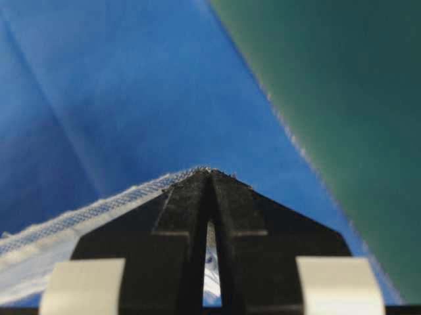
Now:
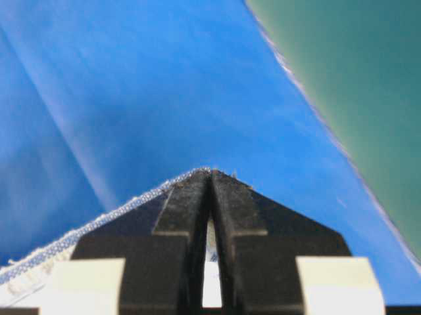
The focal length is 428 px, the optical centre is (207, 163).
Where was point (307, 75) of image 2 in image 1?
[306, 140]
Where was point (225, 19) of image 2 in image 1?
[235, 93]
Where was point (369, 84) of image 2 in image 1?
[360, 146]
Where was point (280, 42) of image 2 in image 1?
[282, 111]
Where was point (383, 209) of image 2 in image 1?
[377, 257]
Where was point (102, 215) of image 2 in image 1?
hidden
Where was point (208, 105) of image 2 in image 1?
[220, 166]
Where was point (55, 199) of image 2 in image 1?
hidden
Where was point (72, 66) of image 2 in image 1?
[105, 135]
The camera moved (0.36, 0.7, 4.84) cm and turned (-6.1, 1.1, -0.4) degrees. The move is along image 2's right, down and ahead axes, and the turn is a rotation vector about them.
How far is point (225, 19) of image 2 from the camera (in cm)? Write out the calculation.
Same point in image 1: (235, 93)
Lens distortion: small
With the camera's turn undone = (235, 93) rotated by (6.1, -1.1, 0.4) degrees = (228, 45)
Shift in y = 45 - 19 = 26 px
Pixels from centre = 45 - 163 = -118 px
Depth = (focal length * move down - pixels from centre * move ahead) / shift = (428 * 0.7 - (-118) * 4.84) / 26 = (299.6 - (-571.12)) / 26 = 870.72 / 26 = 33.5 cm
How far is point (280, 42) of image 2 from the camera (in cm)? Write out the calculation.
Same point in image 1: (282, 111)
Lens distortion: small
With the camera's turn undone = (282, 111) rotated by (6.1, -1.1, 0.4) degrees = (275, 65)
Shift in y = 65 - 42 = 23 px
Pixels from centre = 65 - 163 = -98 px
Depth = (focal length * move down - pixels from centre * move ahead) / shift = (428 * 0.7 - (-98) * 4.84) / 23 = (299.6 - (-474.32)) / 23 = 773.92 / 23 = 33.6 cm
